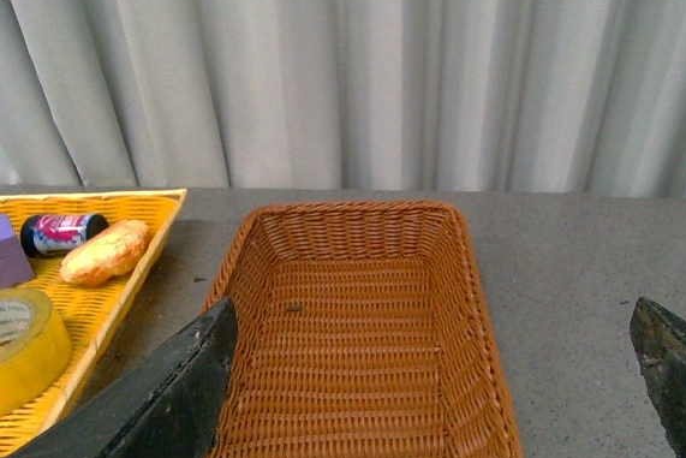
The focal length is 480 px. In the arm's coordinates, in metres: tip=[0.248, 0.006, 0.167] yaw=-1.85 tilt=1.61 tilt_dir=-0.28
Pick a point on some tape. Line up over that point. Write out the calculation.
Tape: pixel (36, 345)
Going straight down, the gripper lands: below the image
Gap right in the image ≈ -0.302 m
Gap up in the image ≈ 0.213 m
Image right, in the arm's axes = (cos(yaw), sin(yaw)) = (cos(-1.85), sin(-1.85)) = (-0.276, -0.961)
Image up, in the arm's axes = (-sin(yaw), cos(yaw)) = (0.961, -0.276)
Move = gap right × image right + gap up × image up = -0.302 × (-0.276, -0.961) + 0.213 × (0.961, -0.276) = (0.288, 0.231) m
New position = tip + move = (0.248, 0.006) + (0.288, 0.231) = (0.536, 0.237) m
Distance to move = √(0.288² + 0.231²) = 0.369 m
Lined up already (within 0.02 m)? 0.369 ≥ 0.02, so no
